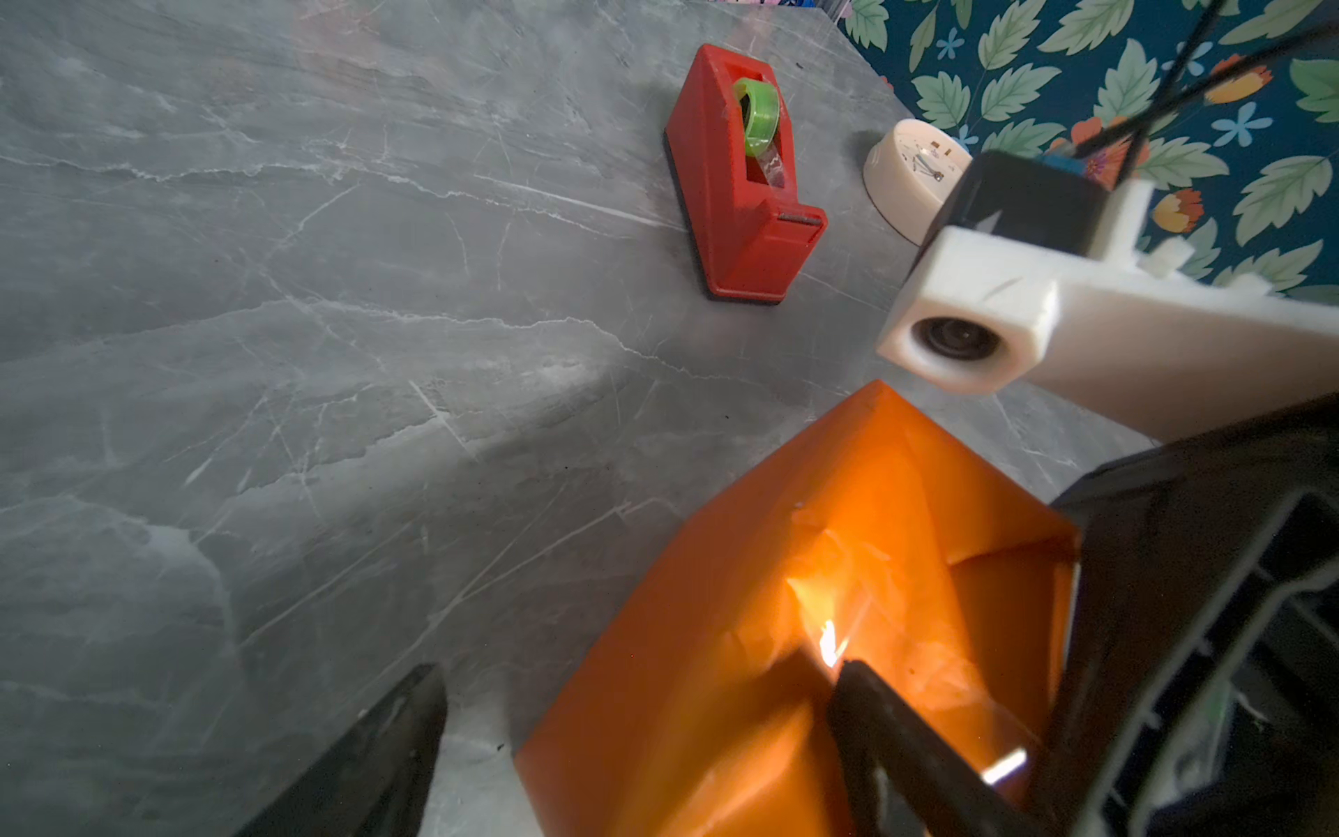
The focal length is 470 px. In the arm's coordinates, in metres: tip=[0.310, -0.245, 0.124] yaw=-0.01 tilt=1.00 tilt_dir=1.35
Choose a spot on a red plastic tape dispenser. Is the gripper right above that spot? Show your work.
Red plastic tape dispenser: pixel (747, 182)
Spot straight below the gripper: (547, 696)
Offset right in the image ~ 0.089 m
Offset up in the image ~ 0.262 m
Image right, in the arm's axes = (cos(yaw), sin(yaw)) = (cos(-0.01), sin(-0.01)) = (1.000, -0.010)
Image up, in the arm's axes = (-sin(yaw), cos(yaw)) = (0.010, 1.000)
Move = offset right * image right + offset up * image up = 0.089 * (1.000, -0.010) + 0.262 * (0.010, 1.000) = (0.092, 0.261) m
Target = tip + move = (0.310, -0.245) + (0.092, 0.261) = (0.402, 0.016) m
Length of the move = sqrt(0.092**2 + 0.261**2) = 0.277 m
Lined up (within 0.02 m)? 0.277 >= 0.02, so no
